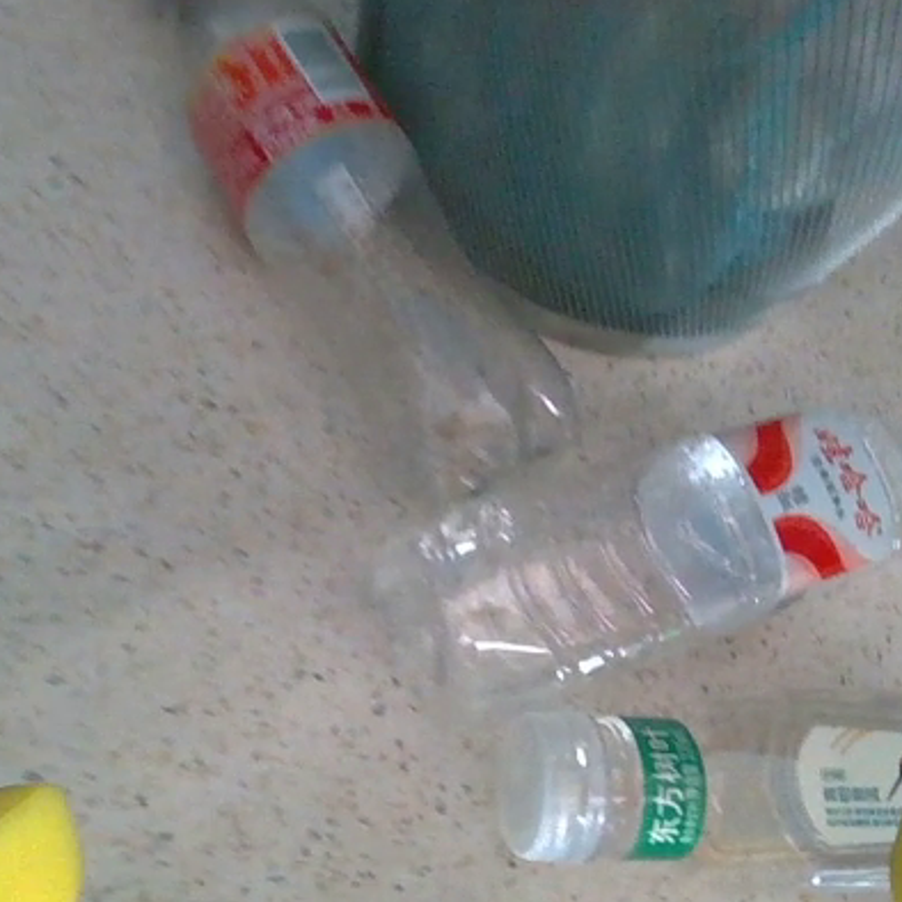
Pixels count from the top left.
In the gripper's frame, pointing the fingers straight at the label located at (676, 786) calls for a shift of 5.2 cm to the right and 10.2 cm down.
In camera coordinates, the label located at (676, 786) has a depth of 24.0 cm.
